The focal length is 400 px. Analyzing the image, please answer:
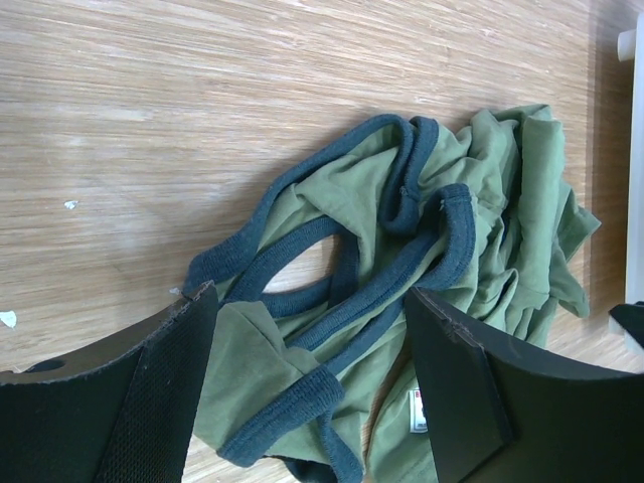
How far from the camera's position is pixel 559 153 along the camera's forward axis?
0.278 m

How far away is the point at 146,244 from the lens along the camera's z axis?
185mm

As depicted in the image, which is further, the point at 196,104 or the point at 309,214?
the point at 309,214

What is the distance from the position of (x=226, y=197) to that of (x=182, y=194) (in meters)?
0.023

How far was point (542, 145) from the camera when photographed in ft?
0.908

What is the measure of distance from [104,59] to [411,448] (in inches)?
11.83

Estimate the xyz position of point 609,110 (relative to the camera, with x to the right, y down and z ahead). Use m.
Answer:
(0.343, -0.160, 0.467)

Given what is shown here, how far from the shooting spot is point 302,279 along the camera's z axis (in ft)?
0.776

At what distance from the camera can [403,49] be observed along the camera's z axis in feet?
0.887

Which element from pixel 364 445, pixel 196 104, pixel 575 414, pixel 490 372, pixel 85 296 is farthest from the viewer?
pixel 364 445

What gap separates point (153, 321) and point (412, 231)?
185 mm

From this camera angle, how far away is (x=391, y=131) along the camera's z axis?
25.6cm

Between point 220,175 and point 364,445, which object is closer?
point 220,175

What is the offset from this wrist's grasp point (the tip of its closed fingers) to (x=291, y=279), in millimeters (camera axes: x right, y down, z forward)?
(-15, 3, 83)

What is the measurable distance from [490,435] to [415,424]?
9.46 inches

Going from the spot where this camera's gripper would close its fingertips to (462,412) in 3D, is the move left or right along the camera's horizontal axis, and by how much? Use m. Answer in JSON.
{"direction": "right", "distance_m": 0.036}

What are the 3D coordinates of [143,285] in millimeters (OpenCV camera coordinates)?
(-85, 20, 186)

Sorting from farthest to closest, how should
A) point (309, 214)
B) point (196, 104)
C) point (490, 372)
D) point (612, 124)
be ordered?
point (612, 124) → point (309, 214) → point (196, 104) → point (490, 372)

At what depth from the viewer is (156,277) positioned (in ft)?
0.620

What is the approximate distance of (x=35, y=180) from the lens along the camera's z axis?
159mm

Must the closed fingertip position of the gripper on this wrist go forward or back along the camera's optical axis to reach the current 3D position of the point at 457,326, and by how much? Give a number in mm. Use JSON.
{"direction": "back", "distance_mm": 50}

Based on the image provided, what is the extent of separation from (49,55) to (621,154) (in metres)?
0.598

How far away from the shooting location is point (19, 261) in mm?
158

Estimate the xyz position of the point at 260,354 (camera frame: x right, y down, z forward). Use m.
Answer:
(-0.025, 0.044, 0.157)

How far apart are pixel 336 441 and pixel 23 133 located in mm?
194

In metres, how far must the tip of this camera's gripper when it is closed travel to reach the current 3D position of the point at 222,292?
0.065

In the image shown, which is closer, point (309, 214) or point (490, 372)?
point (490, 372)
